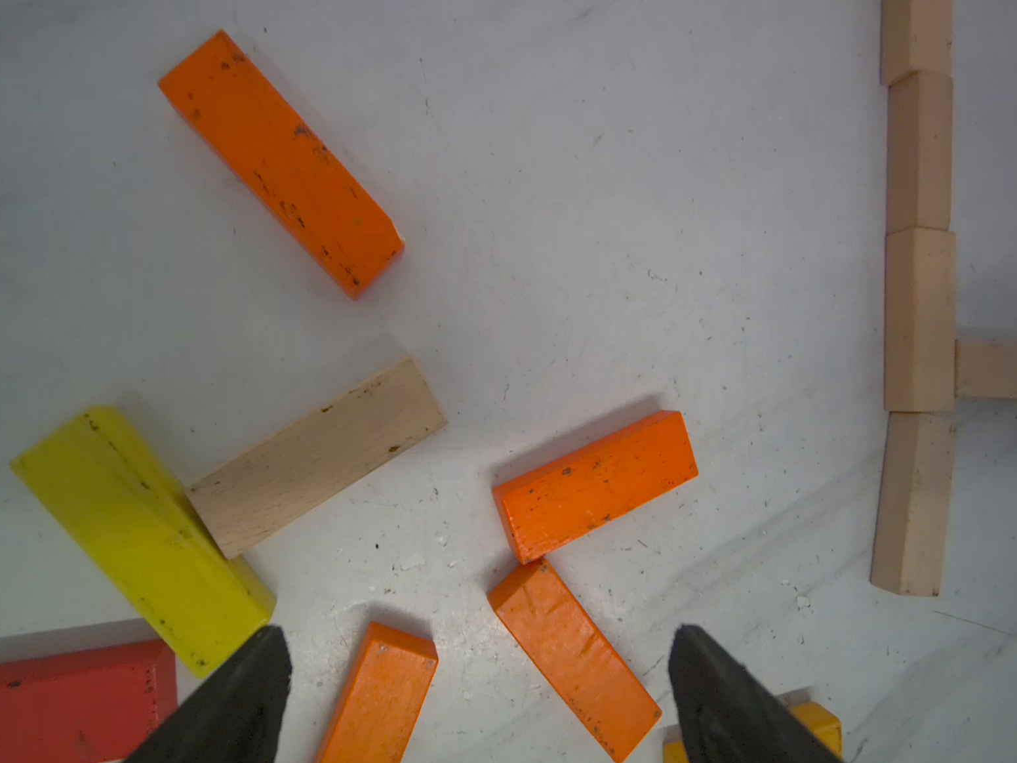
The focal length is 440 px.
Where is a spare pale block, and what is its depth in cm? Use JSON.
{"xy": [319, 456], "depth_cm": 15.7}
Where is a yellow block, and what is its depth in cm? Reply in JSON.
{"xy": [137, 532], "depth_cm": 14.4}
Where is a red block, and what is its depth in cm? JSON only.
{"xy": [48, 708], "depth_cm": 14.0}
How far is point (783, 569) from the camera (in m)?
0.225
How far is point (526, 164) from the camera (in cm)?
18.8
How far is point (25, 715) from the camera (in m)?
0.138
